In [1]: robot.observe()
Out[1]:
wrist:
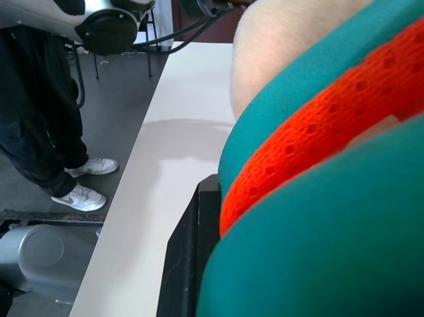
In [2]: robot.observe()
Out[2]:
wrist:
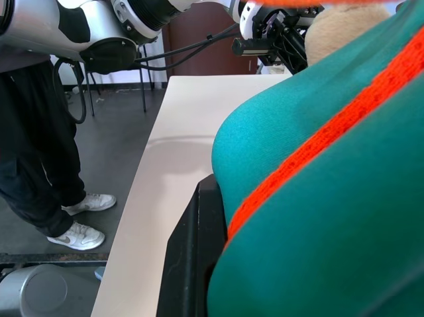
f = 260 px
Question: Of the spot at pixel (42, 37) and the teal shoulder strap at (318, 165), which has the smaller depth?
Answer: the teal shoulder strap at (318, 165)

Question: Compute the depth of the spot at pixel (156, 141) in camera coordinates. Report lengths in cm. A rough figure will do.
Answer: about 44 centimetres

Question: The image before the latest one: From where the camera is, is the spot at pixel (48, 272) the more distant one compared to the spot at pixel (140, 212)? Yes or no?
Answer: yes

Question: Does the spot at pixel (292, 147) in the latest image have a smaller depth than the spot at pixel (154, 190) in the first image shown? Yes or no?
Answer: yes

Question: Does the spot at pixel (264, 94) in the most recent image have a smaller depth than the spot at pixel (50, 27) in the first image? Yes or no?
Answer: yes

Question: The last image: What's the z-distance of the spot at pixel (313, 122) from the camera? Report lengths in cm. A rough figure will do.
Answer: about 7 centimetres

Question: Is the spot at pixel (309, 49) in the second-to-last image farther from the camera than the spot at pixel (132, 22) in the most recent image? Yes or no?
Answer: no

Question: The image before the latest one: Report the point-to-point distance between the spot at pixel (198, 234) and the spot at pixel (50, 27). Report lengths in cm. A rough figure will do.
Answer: about 33 centimetres

